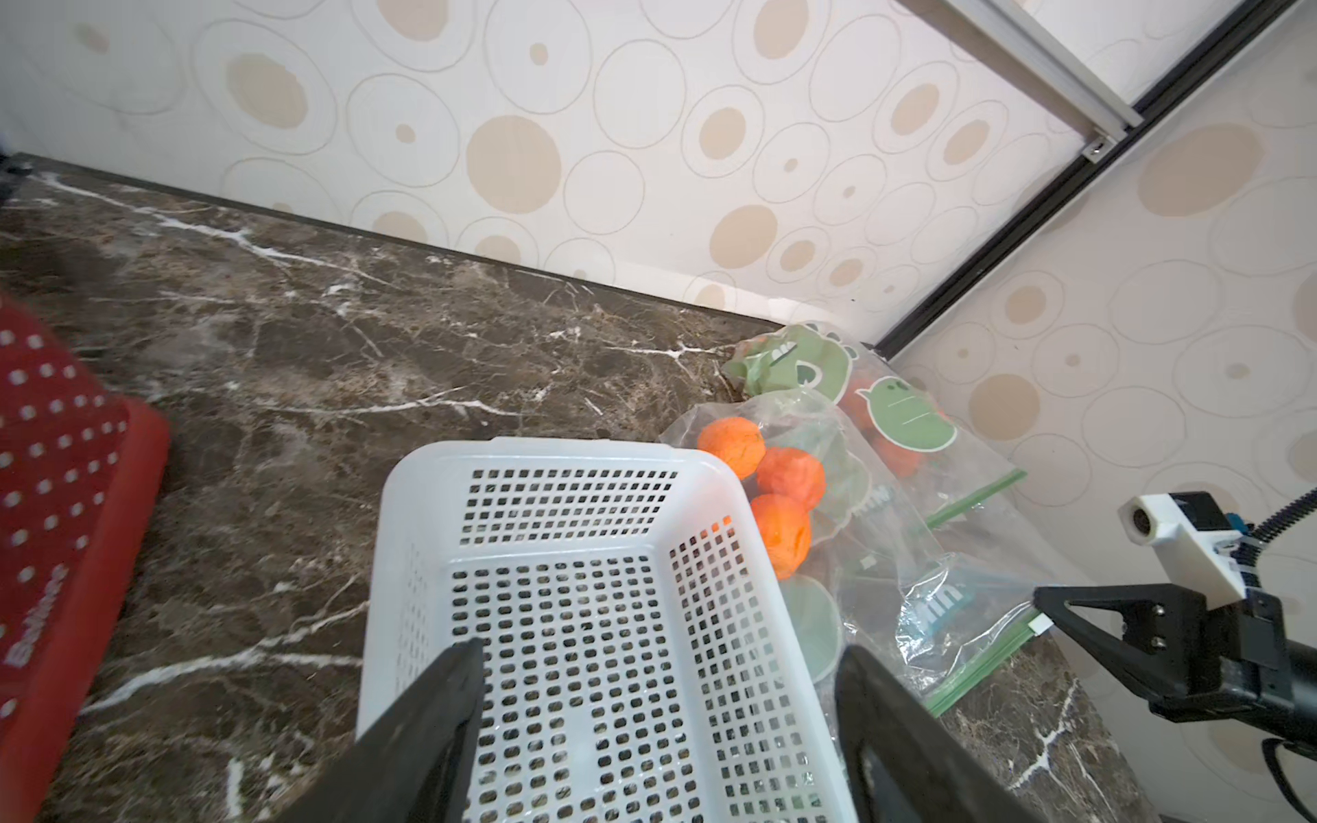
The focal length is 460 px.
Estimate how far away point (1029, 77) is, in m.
0.581
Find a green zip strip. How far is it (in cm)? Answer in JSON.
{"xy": [953, 509], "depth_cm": 51.4}
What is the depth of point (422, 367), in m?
0.442
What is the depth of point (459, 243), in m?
0.578
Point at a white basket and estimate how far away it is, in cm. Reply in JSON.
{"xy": [587, 553], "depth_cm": 40.4}
